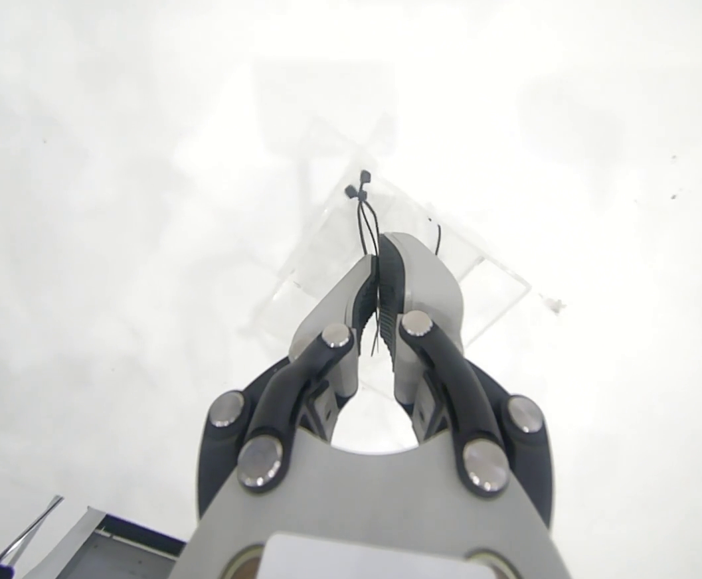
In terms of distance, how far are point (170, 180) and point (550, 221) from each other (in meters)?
0.204

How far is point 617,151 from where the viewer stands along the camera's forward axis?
0.411ft

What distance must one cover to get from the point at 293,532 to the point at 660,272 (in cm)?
21.4

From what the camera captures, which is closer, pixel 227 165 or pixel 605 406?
pixel 227 165

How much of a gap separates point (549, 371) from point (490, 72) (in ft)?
0.609

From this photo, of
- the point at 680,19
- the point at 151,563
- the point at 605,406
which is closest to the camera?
the point at 680,19

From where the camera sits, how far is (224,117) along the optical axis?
140 millimetres

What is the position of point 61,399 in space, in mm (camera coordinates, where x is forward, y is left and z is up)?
(250, 210, -77)

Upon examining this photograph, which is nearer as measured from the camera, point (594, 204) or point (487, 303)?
point (594, 204)

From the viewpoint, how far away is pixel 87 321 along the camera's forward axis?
211 mm

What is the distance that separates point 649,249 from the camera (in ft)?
0.482

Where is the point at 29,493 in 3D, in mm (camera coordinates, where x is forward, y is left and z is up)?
(315, 285, -178)

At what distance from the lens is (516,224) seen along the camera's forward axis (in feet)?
0.489

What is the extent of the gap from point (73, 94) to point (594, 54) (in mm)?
240

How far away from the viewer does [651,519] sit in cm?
26.4

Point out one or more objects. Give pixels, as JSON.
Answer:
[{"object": "clear plastic box", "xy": [490, 285]}]

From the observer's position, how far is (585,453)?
9.09 inches

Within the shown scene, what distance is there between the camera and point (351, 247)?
167 mm
